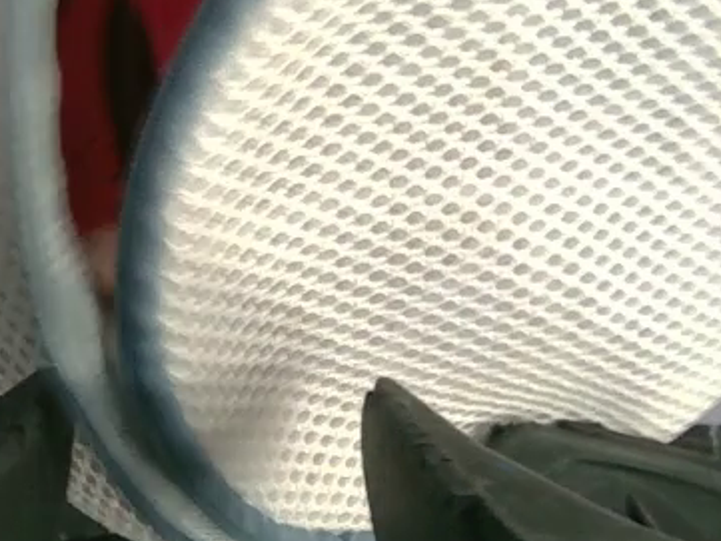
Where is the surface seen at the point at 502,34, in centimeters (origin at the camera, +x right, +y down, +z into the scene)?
(2.0, -3.4, 13.0)

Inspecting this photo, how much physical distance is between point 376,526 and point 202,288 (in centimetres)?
4.8

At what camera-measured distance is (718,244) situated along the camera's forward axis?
17.7 centimetres

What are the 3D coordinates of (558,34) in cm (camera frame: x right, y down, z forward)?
(2.9, -3.5, 13.5)

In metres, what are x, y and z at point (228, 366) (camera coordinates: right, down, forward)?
(-0.020, 0.015, 0.129)

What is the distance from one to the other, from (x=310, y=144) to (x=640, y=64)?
5.7 centimetres

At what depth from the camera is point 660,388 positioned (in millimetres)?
198

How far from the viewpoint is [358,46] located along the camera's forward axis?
0.118 meters

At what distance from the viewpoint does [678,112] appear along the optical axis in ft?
0.504

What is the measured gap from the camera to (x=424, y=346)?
15.8cm

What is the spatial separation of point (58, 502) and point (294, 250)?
0.057 meters

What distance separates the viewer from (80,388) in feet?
0.390

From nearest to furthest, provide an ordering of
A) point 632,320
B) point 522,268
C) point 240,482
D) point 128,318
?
point 128,318
point 240,482
point 522,268
point 632,320

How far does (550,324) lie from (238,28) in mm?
91

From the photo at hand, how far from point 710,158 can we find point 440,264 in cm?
5.3

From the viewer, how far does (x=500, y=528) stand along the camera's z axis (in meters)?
0.084

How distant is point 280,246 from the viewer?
12.7cm

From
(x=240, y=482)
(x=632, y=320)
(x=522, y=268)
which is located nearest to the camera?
(x=240, y=482)

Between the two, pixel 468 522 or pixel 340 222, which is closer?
pixel 468 522

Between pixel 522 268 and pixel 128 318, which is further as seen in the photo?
pixel 522 268

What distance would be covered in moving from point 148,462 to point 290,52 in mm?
63

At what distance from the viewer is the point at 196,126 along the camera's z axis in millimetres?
107
